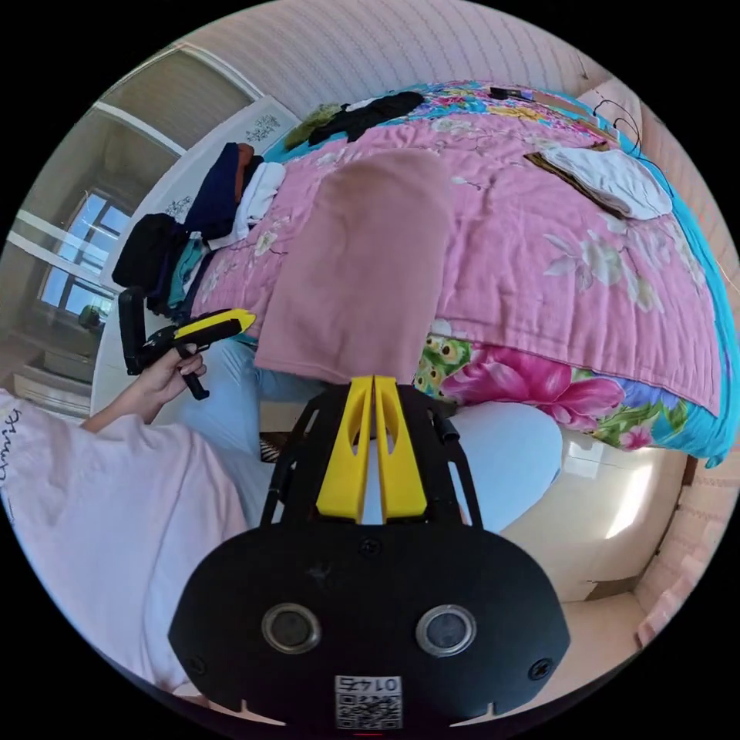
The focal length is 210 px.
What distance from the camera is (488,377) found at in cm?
25.5

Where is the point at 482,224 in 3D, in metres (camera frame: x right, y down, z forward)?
(0.160, -0.218, 0.240)

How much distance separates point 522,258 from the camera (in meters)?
0.215

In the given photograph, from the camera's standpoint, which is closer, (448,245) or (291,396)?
(448,245)

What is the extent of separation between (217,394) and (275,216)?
53.0cm

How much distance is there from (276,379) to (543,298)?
64.6cm

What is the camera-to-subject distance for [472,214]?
0.251 metres

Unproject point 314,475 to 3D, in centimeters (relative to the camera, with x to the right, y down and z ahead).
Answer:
(-1.9, 3.3, 6.7)

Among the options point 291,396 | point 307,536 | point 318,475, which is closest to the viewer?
point 307,536

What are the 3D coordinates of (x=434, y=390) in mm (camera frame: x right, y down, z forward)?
(93, 20, 308)

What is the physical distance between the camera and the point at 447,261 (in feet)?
0.841

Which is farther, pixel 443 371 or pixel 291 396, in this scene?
pixel 291 396

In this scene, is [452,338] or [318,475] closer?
[318,475]

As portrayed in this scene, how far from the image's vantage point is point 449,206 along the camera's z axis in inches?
10.28

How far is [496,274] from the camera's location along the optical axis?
225 millimetres

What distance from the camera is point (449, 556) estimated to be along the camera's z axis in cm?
4.0

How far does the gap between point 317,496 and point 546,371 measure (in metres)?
0.280

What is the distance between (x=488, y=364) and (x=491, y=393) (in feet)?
0.151

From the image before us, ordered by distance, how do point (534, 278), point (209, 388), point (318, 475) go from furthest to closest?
1. point (209, 388)
2. point (534, 278)
3. point (318, 475)

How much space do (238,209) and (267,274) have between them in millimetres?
367

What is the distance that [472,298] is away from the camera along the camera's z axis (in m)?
0.238

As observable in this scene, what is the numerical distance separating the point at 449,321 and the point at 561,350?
14.8 centimetres

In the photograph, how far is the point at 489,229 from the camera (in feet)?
0.767
